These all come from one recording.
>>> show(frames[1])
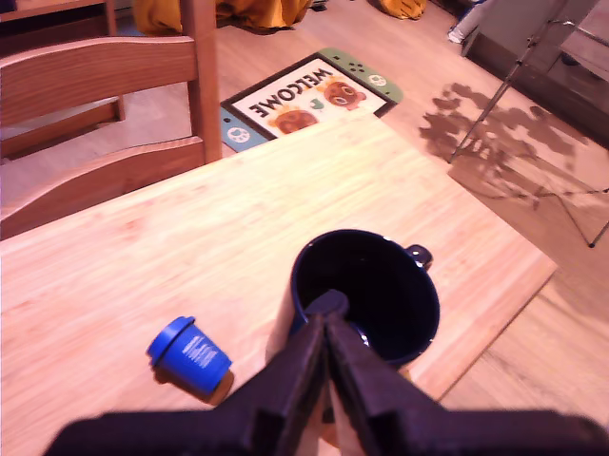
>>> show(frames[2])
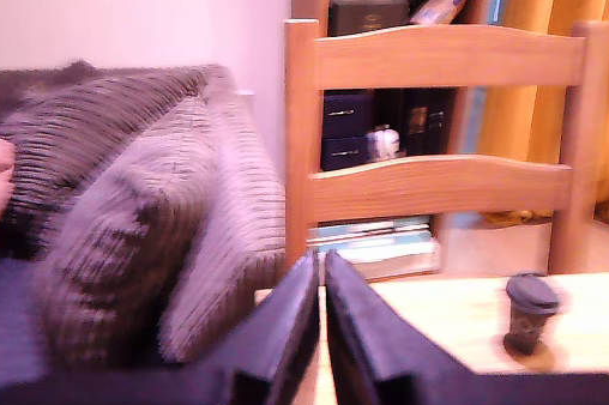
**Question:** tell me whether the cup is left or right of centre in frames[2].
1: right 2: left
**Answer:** 1

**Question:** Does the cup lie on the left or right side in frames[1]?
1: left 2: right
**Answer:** 1

